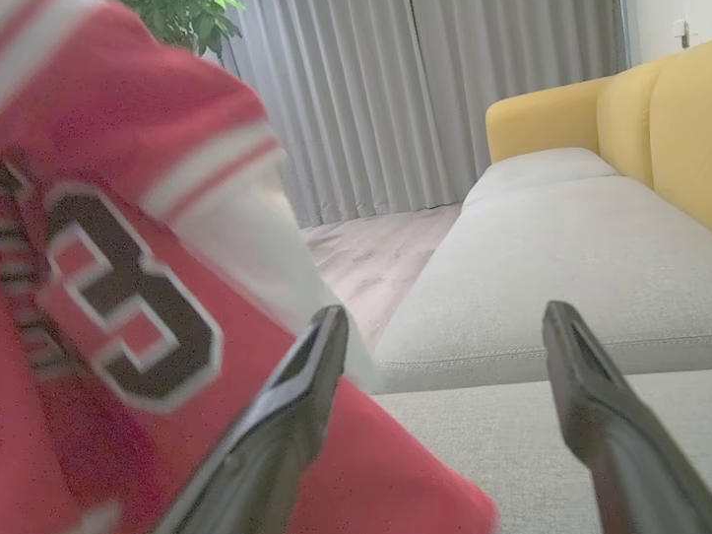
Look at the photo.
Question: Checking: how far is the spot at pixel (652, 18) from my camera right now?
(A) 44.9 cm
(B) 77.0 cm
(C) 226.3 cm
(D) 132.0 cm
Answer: C

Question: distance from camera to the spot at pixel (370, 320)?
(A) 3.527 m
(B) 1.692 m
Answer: B

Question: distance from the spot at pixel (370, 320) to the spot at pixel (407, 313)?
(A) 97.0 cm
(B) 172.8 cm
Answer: A

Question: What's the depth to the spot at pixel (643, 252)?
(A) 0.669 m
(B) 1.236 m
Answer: A

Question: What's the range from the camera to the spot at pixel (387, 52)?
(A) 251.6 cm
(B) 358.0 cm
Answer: B

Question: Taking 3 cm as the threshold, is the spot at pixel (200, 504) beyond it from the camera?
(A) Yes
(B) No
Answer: A

